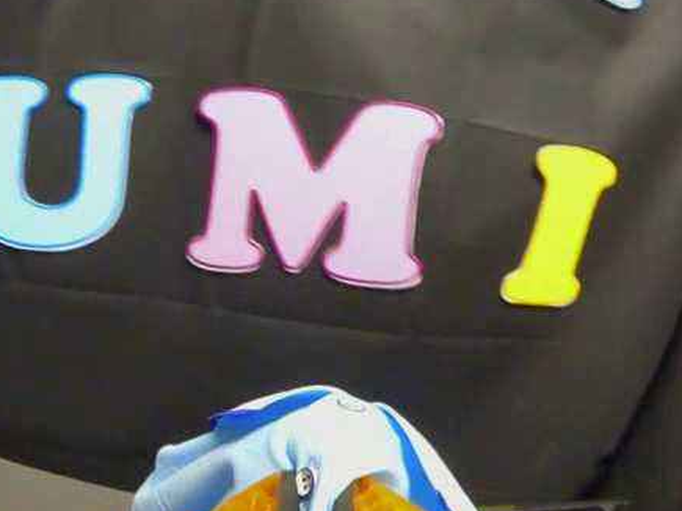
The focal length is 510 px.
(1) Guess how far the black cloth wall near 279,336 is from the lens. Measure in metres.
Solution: 0.795 m
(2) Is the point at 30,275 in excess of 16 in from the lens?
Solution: yes
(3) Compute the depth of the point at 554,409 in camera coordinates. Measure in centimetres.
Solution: 86.2 cm
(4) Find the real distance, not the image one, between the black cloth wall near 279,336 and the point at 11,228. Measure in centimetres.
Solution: 49.2 cm
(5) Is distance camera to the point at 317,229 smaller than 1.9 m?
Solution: yes
